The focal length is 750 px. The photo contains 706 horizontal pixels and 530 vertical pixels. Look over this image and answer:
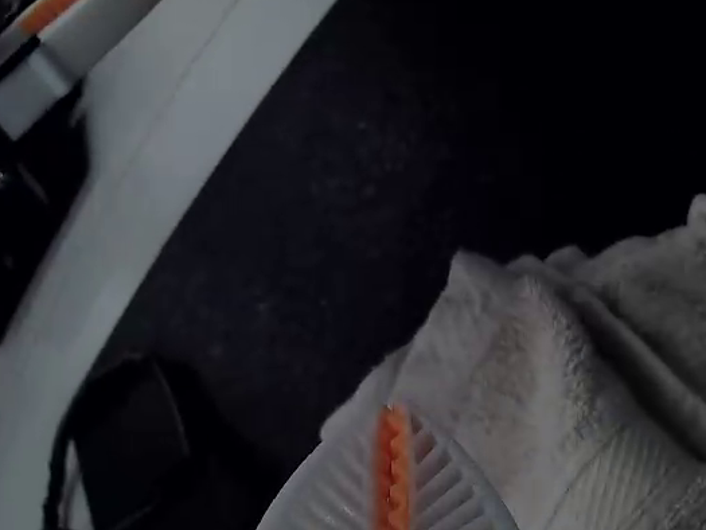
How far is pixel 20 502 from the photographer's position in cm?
59.2

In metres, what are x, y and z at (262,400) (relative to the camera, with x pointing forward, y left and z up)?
(0.345, 0.043, -0.063)

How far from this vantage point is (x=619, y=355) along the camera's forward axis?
0.204 m

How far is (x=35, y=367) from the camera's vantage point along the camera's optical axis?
663mm

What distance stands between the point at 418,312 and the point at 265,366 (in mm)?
96

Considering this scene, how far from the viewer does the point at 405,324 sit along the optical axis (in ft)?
0.968

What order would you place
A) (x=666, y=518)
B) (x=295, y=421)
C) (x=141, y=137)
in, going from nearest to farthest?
1. (x=666, y=518)
2. (x=295, y=421)
3. (x=141, y=137)

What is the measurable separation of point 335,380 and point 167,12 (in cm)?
57.8

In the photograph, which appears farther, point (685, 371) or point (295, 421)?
point (295, 421)

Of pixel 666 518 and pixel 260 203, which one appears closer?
pixel 666 518

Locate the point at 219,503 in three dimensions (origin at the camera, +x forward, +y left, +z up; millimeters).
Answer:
(341, 66, -115)

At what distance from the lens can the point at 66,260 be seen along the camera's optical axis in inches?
27.25

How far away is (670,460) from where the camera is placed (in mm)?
175

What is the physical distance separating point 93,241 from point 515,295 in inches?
20.02

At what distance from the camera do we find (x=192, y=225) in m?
0.466

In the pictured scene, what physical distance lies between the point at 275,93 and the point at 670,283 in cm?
31.0

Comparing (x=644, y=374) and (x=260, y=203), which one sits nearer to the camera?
(x=644, y=374)

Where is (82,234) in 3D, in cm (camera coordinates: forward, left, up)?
(67.7, 26.2, 3.1)

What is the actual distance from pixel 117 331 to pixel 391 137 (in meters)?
0.261

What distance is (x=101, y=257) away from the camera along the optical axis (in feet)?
2.009

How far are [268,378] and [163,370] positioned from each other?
0.270 feet

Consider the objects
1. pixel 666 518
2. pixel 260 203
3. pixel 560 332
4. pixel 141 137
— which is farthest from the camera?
pixel 141 137

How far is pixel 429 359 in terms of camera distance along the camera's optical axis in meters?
0.239
